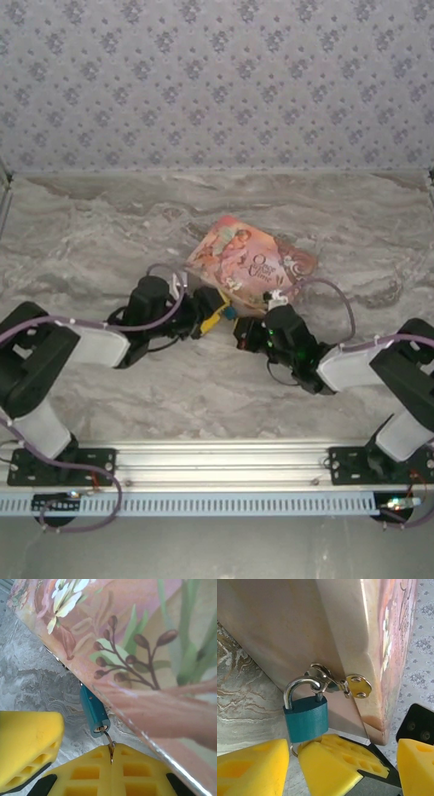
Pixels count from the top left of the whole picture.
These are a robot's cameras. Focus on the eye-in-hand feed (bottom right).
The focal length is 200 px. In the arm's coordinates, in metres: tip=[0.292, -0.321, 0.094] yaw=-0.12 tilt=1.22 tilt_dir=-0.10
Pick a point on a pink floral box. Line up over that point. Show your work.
Pink floral box: at (302, 615)
Spot straight below the gripper: (221, 714)
Error right in the picture ≈ 0.010 m
Error up in the picture ≈ 0.059 m
Picture right, in the arm's axes = (cos(yaw), sin(yaw)) = (cos(-0.12), sin(-0.12)) = (0.993, -0.120)
Picture up, in the arm's axes = (-sin(yaw), cos(yaw)) = (0.120, 0.993)
Move = error right · picture right + error up · picture up = 0.010 · (0.993, -0.120) + 0.059 · (0.120, 0.993) = (0.017, 0.057) m
Target = tip + move = (0.292, -0.321) + (0.017, 0.057) = (0.309, -0.264) m
Distance to move = √(0.017² + 0.057²) = 0.059 m
Lined up before moving (within 0.02 m)? 0.059 ≥ 0.02, so no
